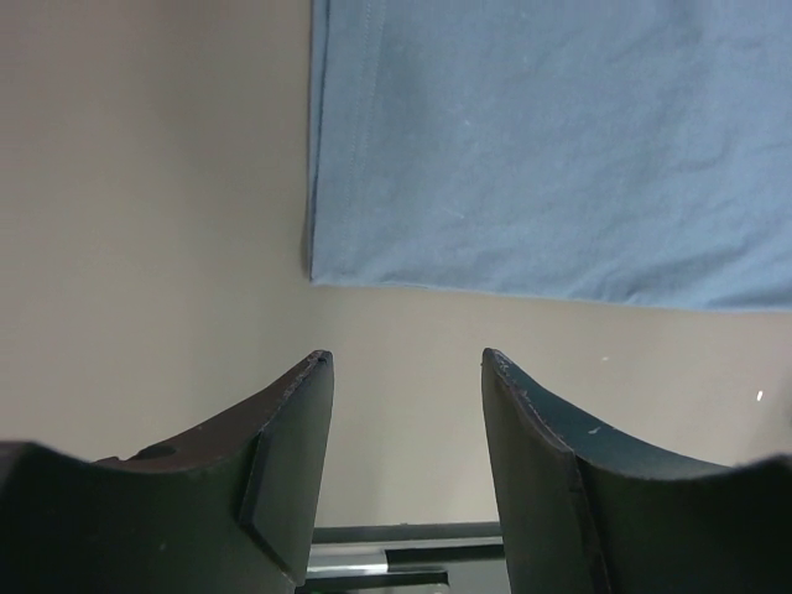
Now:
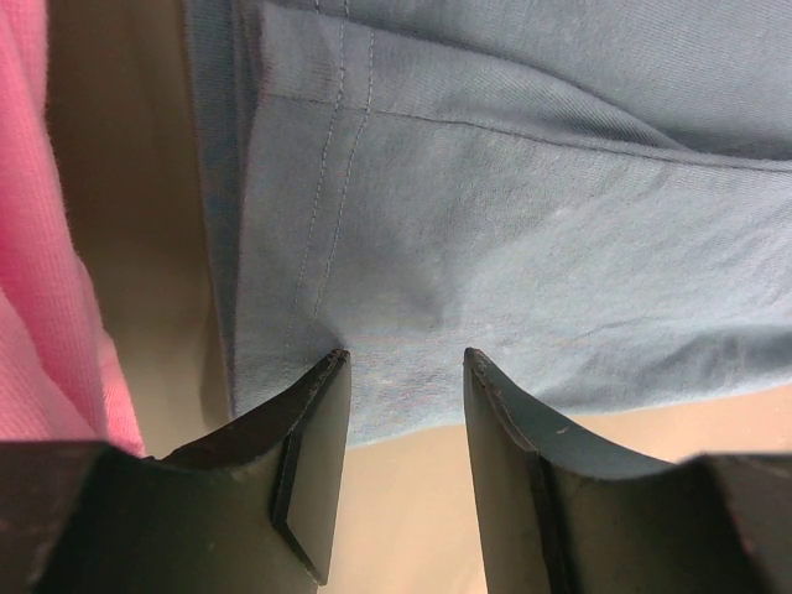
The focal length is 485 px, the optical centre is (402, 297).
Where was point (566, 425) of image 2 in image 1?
on the gripper
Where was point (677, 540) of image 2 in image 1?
on the gripper
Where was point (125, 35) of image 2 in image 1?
out of view
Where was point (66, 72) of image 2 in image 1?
out of view
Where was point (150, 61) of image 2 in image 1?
out of view
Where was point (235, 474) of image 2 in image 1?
on the gripper
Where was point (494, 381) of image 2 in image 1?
on the gripper
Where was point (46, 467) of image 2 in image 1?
on the gripper
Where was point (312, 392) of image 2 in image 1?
on the gripper
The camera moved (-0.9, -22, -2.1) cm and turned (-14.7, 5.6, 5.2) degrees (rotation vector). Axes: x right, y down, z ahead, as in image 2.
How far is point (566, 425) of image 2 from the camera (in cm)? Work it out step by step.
Same point in image 1: it moves with the camera, so can't triangulate
Depth ≈ 8.8 cm
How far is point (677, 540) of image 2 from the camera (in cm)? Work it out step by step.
Same point in image 1: it moves with the camera, so can't triangulate
Depth ≈ 3.7 cm
